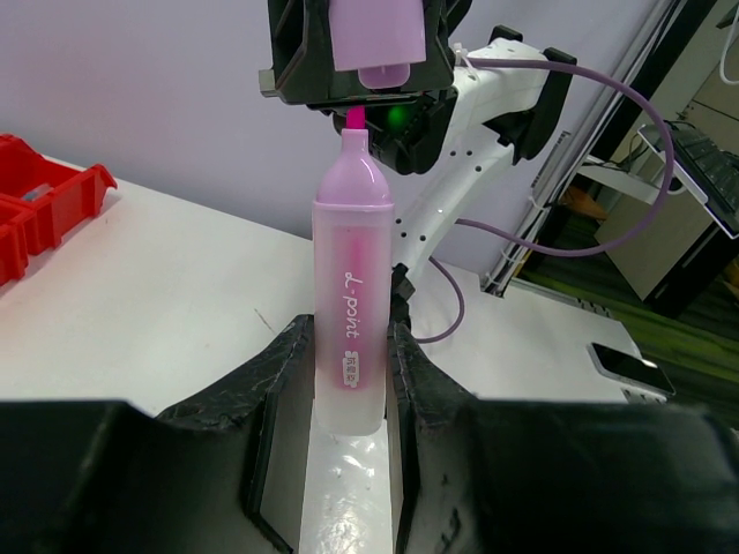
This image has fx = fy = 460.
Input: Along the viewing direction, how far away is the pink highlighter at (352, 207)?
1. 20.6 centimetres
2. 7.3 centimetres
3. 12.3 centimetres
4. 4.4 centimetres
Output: 3. 12.3 centimetres
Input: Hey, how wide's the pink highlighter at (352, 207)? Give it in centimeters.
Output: 2.2 centimetres.
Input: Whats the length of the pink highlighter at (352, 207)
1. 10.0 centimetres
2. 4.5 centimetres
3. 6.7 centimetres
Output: 1. 10.0 centimetres
